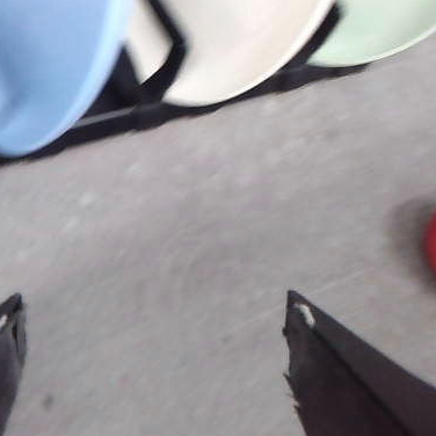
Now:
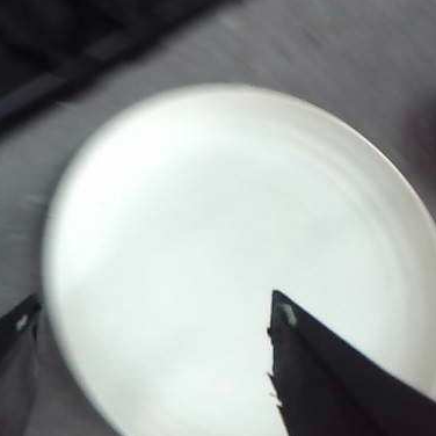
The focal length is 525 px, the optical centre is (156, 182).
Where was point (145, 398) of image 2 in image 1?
[157, 375]
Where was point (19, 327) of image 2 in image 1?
on the gripper
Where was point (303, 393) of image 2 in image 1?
on the gripper
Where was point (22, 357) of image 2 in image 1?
on the gripper
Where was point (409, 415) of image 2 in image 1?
on the gripper
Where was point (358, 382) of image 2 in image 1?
on the gripper
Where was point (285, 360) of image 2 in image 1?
on the gripper
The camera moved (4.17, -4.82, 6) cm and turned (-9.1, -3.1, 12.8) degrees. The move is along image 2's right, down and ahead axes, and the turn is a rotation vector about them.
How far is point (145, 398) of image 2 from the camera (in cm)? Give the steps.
Same point in image 1: (157, 375)
Lens distortion: small
Without the rotation = (157, 375) rotated by (9.1, 3.1, -12.8) degrees = (217, 278)
Shift in y = 278 − 398 = -120 px
Pixels from centre = 278 − 182 = 96 px
Depth = (focal length × move down − pixels from centre × move ahead) / shift = (525 × (-4.82) − 96 × 6) / (-120) = (-2530.5 − 576) / (-120) = -3106.5 / (-120) = 25.9 cm
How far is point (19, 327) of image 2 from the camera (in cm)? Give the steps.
Same point in image 1: it moves with the camera, so can't triangulate
Estimated depth ≈ 10.6 cm
